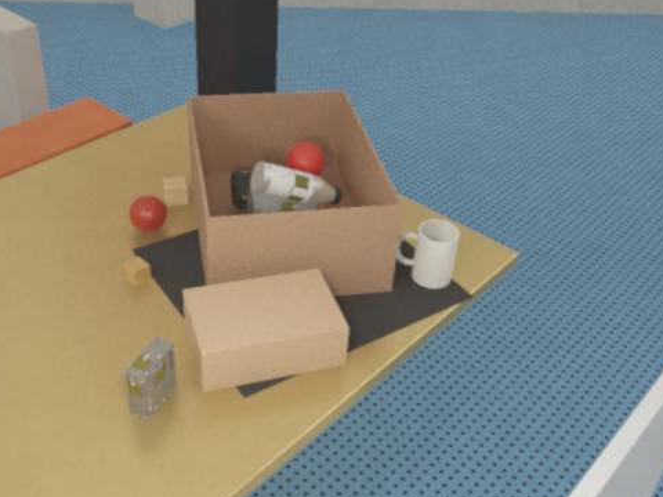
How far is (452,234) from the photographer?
133.9cm

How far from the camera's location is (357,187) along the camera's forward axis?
148.4 cm

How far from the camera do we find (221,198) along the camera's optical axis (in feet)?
4.971

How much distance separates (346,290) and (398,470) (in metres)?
0.858

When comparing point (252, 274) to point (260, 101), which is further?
point (260, 101)

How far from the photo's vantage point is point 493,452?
207.5 centimetres

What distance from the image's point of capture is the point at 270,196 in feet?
4.460

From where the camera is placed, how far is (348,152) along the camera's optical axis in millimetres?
1526

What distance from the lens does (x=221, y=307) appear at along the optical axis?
1.161m

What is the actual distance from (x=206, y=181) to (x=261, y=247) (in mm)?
385

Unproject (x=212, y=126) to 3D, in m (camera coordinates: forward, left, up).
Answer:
(1.521, 0.228, 0.233)

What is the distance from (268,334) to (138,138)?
0.733 metres

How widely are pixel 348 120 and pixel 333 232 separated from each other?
1.143 ft

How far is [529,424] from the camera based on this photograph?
84.93 inches

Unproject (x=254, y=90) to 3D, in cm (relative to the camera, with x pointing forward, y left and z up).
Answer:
(252.6, 24.3, 50.1)

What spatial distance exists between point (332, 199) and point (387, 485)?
905 mm

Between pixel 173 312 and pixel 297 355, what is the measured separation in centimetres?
23.4

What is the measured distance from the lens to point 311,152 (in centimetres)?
141.5

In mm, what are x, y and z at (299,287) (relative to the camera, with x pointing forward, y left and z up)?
(1208, 49, -59)

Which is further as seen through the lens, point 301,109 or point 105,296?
point 301,109
